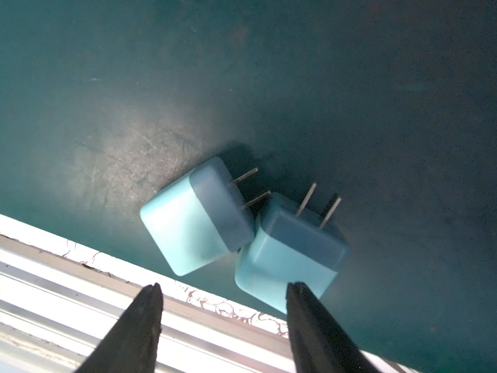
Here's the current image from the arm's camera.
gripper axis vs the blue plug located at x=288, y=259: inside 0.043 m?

yes

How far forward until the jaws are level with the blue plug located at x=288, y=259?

0.026 m

